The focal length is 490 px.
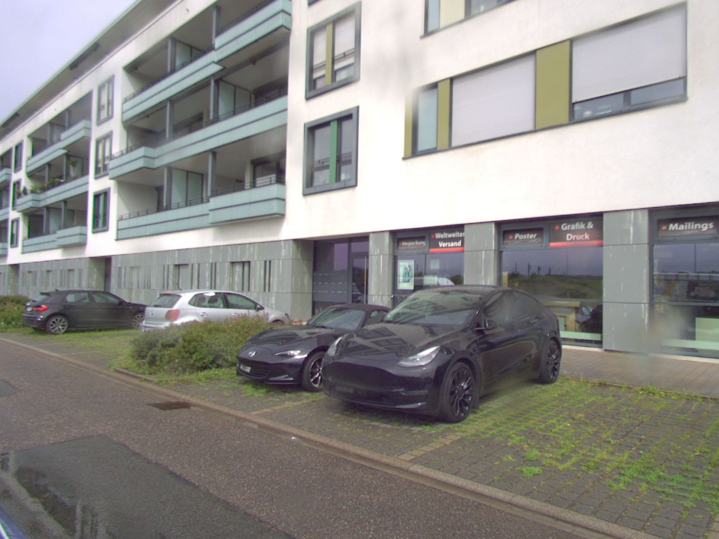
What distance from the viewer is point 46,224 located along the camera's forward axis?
41809mm

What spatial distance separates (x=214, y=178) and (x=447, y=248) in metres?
13.8

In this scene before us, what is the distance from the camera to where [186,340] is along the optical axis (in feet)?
29.0

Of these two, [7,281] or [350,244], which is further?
[7,281]

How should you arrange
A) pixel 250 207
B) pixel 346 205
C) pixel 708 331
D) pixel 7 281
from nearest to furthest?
1. pixel 708 331
2. pixel 346 205
3. pixel 250 207
4. pixel 7 281

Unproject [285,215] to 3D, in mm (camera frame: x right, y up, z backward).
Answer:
(-2833, 2036, -18972)

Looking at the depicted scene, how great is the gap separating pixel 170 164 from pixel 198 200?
2.44 metres

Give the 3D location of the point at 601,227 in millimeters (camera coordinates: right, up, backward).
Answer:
(5552, 941, -11007)

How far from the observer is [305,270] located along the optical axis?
62.2 feet

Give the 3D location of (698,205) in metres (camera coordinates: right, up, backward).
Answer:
(6.92, 1.27, -9.72)

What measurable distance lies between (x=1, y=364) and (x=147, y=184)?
24.4 m

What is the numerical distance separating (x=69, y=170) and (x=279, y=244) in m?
28.4

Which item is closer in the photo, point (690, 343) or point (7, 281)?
point (690, 343)

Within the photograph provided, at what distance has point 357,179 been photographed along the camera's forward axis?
1624 cm

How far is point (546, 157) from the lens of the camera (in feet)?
38.8

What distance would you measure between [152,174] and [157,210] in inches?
170

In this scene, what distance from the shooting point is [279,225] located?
19.2 m

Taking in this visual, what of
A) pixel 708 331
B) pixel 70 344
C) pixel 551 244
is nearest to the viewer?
pixel 708 331

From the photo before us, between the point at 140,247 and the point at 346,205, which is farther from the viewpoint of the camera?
the point at 140,247

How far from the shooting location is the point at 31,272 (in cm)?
4391

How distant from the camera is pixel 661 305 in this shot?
10253mm

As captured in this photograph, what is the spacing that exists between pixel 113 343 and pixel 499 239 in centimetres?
1061

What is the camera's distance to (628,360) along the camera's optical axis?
33.8 feet
